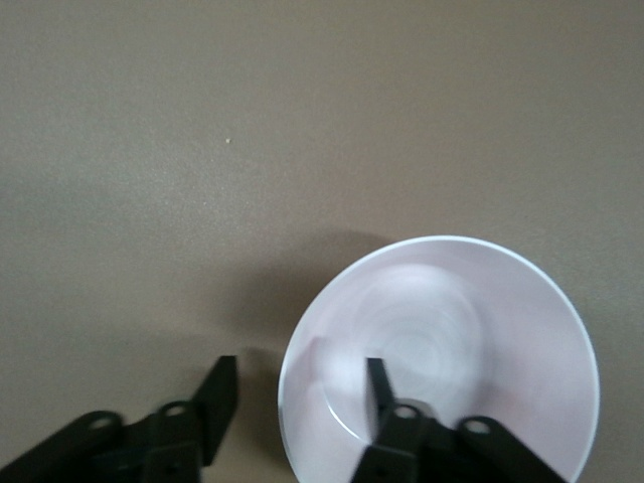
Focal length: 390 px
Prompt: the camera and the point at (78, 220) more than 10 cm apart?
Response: yes

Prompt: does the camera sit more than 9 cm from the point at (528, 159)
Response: yes

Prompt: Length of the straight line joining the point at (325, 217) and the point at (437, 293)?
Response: 6.2 cm

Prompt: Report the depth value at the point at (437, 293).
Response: 17.7 cm

